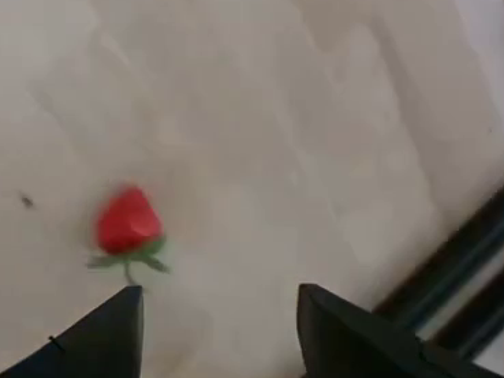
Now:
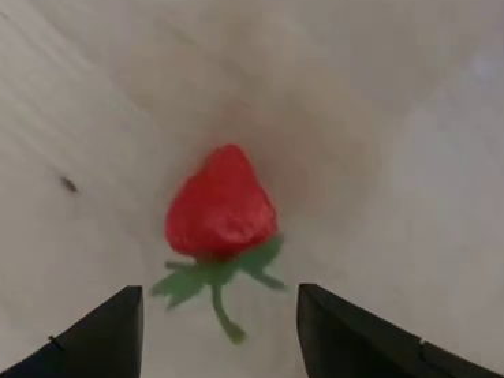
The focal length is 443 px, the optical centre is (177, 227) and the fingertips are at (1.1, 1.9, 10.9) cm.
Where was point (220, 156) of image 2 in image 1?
[130, 192]
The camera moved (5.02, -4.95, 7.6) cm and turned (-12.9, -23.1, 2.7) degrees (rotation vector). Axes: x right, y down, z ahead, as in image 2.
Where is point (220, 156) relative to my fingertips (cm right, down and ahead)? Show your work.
Same point in image 1: (130, 192)
Lens distortion: small
Without the rotation = (130, 192) rotated by (12.9, 23.1, -2.7) degrees = (311, 81)
Disparity in x = 311 - 220 = 91 px
Pixels from centre = 311 - 177 = 134 px
Depth = (focal length * move right - pixels from centre * move ahead) / disparity = (443 * 5.02 - 134 * 7.6) / 91 = (2223.86 - 1018.4) / 91 = 1205.46 / 91 = 13.2 cm
Right of the camera = (x - centre x) * depth / focal length = (220 - 177) * 13.2 / 443 = 1.3 cm
Down from the camera = (y - centre y) * depth / focal length = (156 - 227) * 13.2 / 443 = -2.1 cm
Offset = (right, down, depth) - fingertips = (1.3, -2.1, 13.2) - (1.1, 1.9, 10.9) = (0.2, -4.0, 2.3) cm
Between the fingers? no
